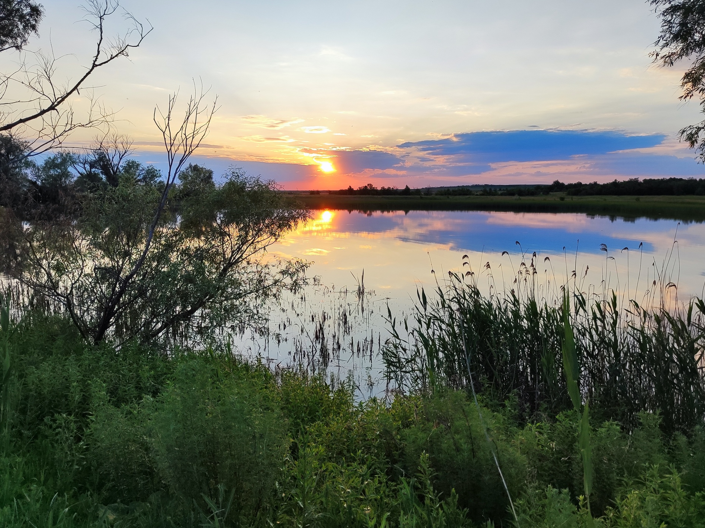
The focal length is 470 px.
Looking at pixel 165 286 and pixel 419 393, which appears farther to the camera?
pixel 165 286

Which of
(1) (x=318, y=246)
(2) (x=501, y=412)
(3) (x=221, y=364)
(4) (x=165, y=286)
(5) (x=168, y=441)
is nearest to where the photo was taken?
(5) (x=168, y=441)

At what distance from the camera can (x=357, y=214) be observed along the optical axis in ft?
234

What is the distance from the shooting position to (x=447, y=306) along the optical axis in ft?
27.1

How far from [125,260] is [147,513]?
6.67 meters

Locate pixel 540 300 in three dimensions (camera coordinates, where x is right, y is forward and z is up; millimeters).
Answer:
(4028, 10242, -795)

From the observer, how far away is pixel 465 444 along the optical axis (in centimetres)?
356

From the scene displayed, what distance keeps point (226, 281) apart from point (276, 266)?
124 inches

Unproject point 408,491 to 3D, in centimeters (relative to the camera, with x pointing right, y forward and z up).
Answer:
(37, 313, -150)

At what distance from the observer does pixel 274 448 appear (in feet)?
10.1

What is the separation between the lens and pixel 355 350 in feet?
37.2

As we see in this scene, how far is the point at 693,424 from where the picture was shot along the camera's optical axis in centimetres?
584

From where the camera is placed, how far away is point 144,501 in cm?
356

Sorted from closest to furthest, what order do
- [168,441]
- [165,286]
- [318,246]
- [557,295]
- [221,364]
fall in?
[168,441] → [221,364] → [165,286] → [557,295] → [318,246]

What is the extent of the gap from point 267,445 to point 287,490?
2.25 ft

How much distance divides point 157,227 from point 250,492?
8.26 m

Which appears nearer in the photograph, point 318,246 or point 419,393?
point 419,393

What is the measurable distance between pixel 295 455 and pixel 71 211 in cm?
983

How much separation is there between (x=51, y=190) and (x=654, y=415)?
69.5ft

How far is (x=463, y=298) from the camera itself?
817 centimetres

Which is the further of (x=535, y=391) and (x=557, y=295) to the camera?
(x=557, y=295)

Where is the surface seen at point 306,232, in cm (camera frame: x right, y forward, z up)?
(-387, 3965, 264)

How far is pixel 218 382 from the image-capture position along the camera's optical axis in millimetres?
4591
